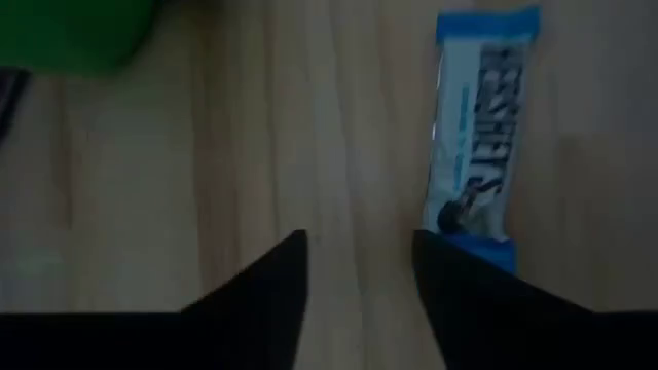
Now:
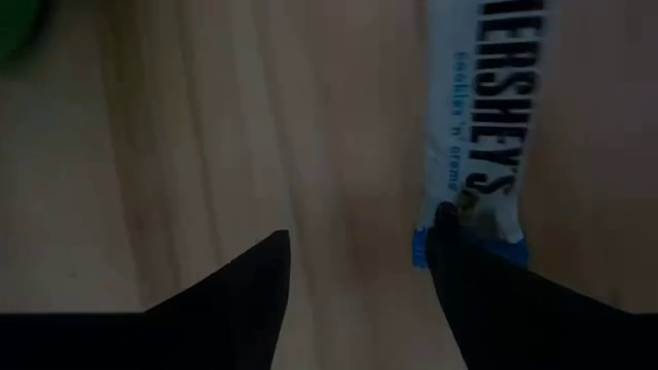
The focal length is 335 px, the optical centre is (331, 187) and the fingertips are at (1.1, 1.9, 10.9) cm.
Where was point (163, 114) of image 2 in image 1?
[242, 118]
